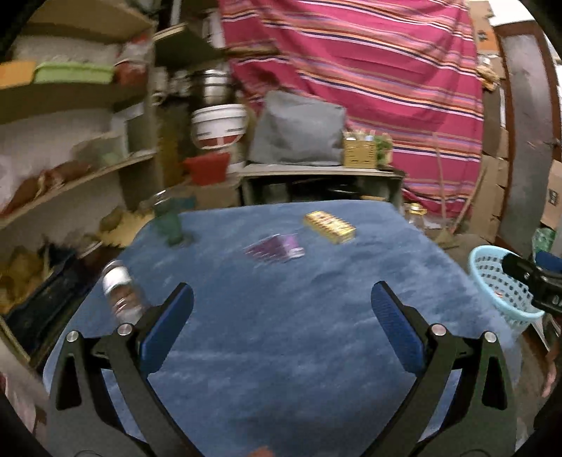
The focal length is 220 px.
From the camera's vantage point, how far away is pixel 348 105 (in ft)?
3.647

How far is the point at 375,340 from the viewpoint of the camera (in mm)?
215

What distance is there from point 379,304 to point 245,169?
3.205 ft

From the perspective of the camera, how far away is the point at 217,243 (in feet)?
1.520

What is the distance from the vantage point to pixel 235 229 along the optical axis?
1.689ft

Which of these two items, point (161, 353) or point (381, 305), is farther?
point (381, 305)

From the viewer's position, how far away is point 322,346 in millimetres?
221

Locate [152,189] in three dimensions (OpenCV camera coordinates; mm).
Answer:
(-573, -153, 837)

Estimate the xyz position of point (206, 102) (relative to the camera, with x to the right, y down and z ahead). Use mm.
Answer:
(-391, -637, 966)

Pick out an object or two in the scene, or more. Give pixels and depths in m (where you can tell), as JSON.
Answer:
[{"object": "white label", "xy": [117, 278], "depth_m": 0.266}, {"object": "green bottle", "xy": [170, 221], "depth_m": 0.413}, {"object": "table", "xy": [281, 334], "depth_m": 0.244}, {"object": "purple wrapper", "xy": [276, 248], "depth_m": 0.424}, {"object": "yellow box", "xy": [329, 227], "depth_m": 0.459}, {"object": "light blue perforated basket", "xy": [499, 285]}]

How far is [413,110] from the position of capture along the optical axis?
42.36 inches

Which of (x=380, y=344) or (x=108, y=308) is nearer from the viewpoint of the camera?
(x=380, y=344)

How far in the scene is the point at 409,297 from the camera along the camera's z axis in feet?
0.885

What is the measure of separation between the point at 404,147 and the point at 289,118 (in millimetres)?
827

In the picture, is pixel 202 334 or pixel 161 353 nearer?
pixel 161 353

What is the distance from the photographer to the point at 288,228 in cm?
50.7

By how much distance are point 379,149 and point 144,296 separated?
1163mm

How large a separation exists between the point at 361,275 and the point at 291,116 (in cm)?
82.7
